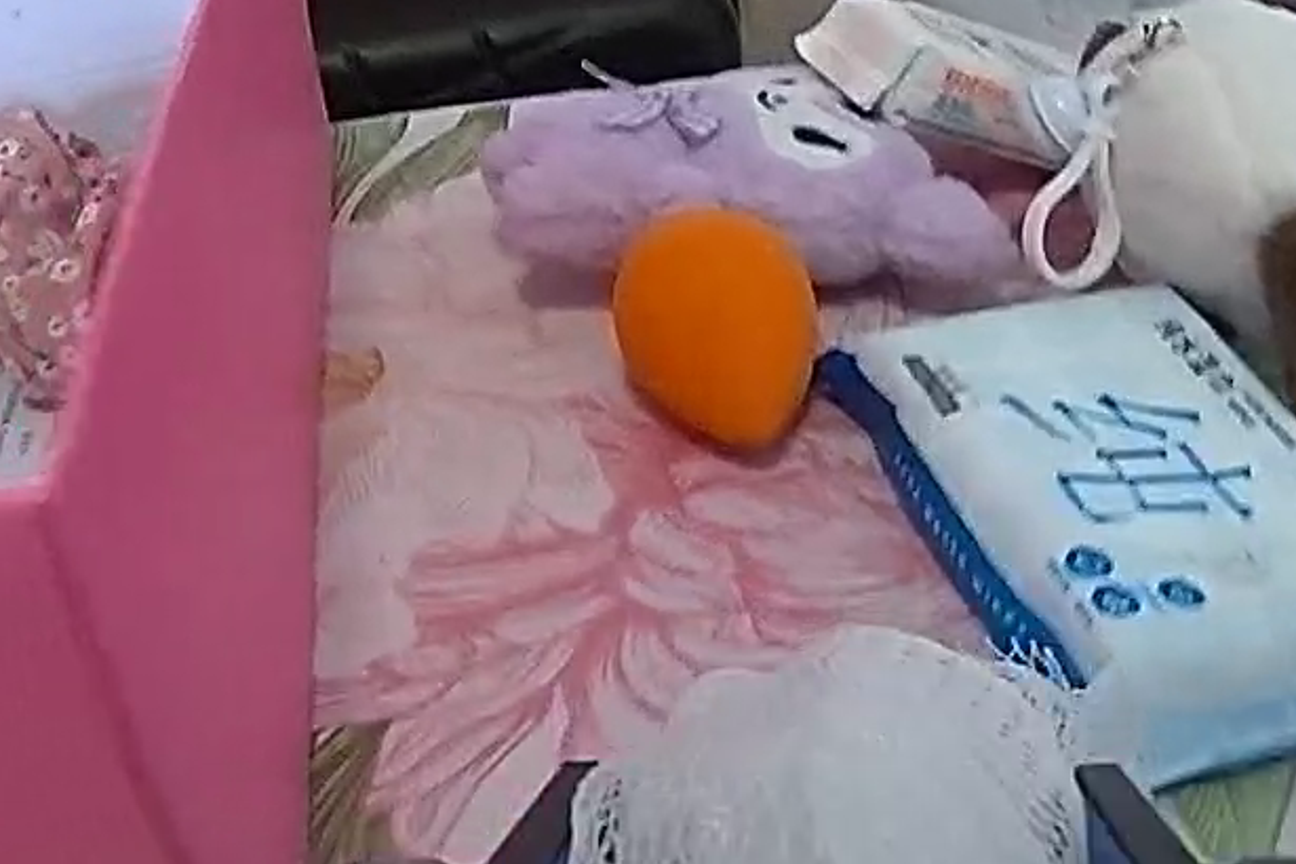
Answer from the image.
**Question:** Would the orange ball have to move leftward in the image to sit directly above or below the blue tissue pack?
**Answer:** no

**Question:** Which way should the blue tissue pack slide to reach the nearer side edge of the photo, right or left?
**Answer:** right

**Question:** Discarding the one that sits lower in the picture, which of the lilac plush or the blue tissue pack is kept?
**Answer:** the lilac plush

